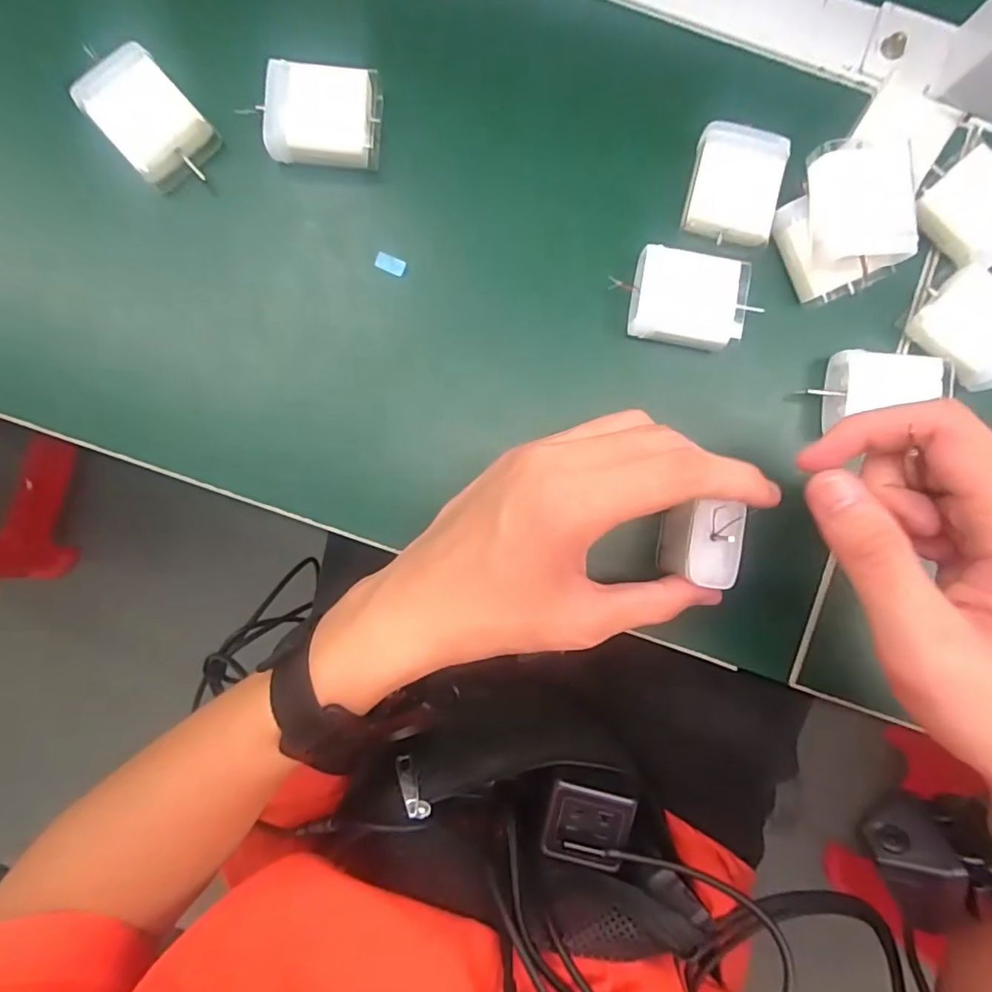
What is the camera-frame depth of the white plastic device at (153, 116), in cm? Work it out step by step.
Edge pixels: (100, 60), (205, 181)
Actual size across the view ≈ 7.5 cm
Apparent size = √((205 - 100)² + (181 - 60)²) = 160 px
Focal length ≈ 550 px
Distance = focal length × actual size / apparent size = 550 × 7.5 / 160 = 25.8 cm
